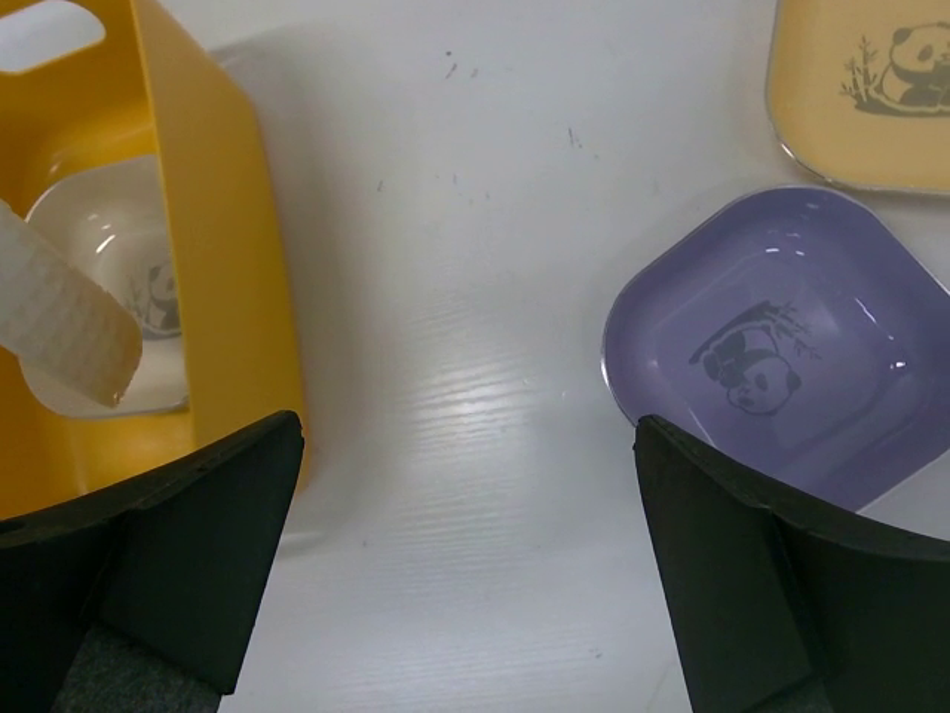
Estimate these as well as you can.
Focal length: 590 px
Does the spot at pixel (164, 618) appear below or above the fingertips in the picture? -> In the picture, the spot at pixel (164, 618) is below the fingertips.
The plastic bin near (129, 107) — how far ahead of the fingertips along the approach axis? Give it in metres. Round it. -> 0.28 metres or so.
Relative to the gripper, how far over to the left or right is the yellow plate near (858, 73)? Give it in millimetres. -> Probably 193 millimetres to the right.
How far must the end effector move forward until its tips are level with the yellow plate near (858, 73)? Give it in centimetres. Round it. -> 22 centimetres from the fingertips.
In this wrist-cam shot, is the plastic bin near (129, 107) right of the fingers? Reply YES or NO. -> NO.
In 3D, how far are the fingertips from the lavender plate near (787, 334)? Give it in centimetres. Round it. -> About 21 centimetres from the lavender plate near (787, 334).
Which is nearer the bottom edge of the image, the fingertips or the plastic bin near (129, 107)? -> The fingertips are nearer the bottom of the image than the plastic bin near (129, 107).
